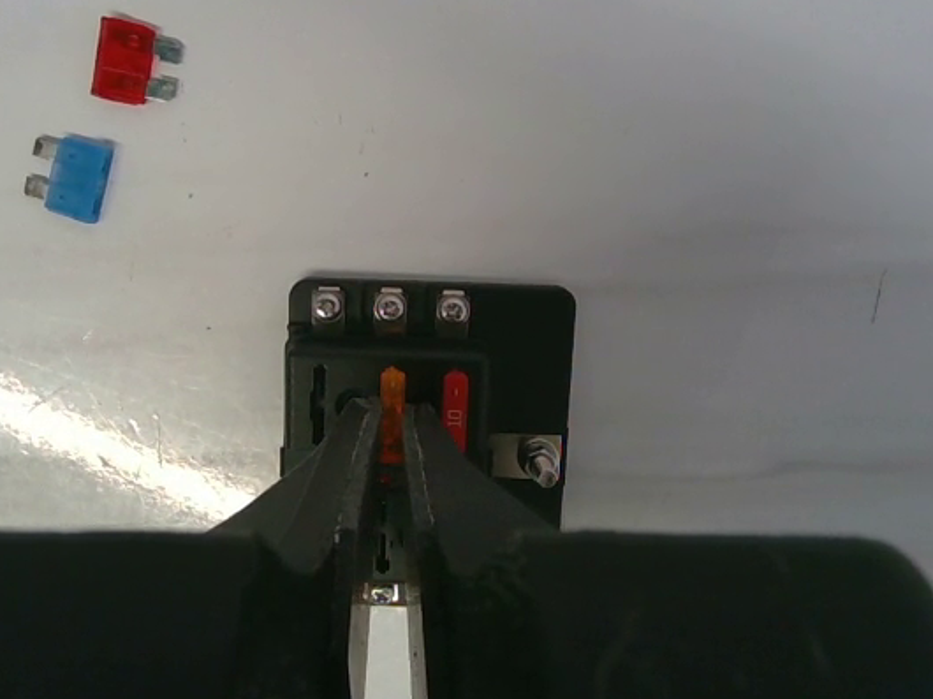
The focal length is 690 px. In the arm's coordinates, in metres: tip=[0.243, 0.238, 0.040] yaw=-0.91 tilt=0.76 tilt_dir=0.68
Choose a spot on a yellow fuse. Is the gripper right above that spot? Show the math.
Yellow fuse: pixel (395, 386)
Spot straight below the gripper: (380, 404)
Error right in the image: about 0.003 m
Error up in the image: about 0.004 m
Image right, in the arm's axes = (cos(yaw), sin(yaw)) = (cos(-0.91), sin(-0.91)) = (0.614, -0.790)
Image up, in the arm's axes = (-sin(yaw), cos(yaw)) = (0.790, 0.614)
Move = error right * image right + error up * image up = 0.003 * (0.614, -0.790) + 0.004 * (0.790, 0.614) = (0.005, 0.000) m
Target = tip + move = (0.243, 0.238) + (0.005, 0.000) = (0.248, 0.238) m
Length of the move = sqrt(0.005^2 + 0.000^2) = 0.005 m
Lined up (within 0.02 m)? 0.005 < 0.02, so yes
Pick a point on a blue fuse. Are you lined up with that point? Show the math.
Blue fuse: pixel (74, 187)
Spot straight below the gripper: (380, 404)
Error right in the image: about -0.076 m
Error up in the image: about 0.051 m
Image right, in the arm's axes = (cos(yaw), sin(yaw)) = (cos(-0.91), sin(-0.91)) = (0.614, -0.790)
Image up, in the arm's axes = (-sin(yaw), cos(yaw)) = (0.790, 0.614)
Move = error right * image right + error up * image up = -0.076 * (0.614, -0.790) + 0.051 * (0.790, 0.614) = (-0.006, 0.091) m
Target = tip + move = (0.243, 0.238) + (-0.006, 0.091) = (0.237, 0.329) m
Length of the move = sqrt((-0.006)^2 + 0.091^2) = 0.091 m
Lined up (within 0.02 m)? 0.091 >= 0.02, so no
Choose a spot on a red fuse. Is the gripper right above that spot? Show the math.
Red fuse: pixel (129, 46)
Spot straight below the gripper: (380, 404)
Error right in the image: about -0.060 m
Error up in the image: about 0.084 m
Image right, in the arm's axes = (cos(yaw), sin(yaw)) = (cos(-0.91), sin(-0.91)) = (0.614, -0.790)
Image up, in the arm's axes = (-sin(yaw), cos(yaw)) = (0.790, 0.614)
Move = error right * image right + error up * image up = -0.060 * (0.614, -0.790) + 0.084 * (0.790, 0.614) = (0.030, 0.099) m
Target = tip + move = (0.243, 0.238) + (0.030, 0.099) = (0.273, 0.337) m
Length of the move = sqrt(0.030^2 + 0.099^2) = 0.103 m
Lined up (within 0.02 m)? 0.103 >= 0.02, so no
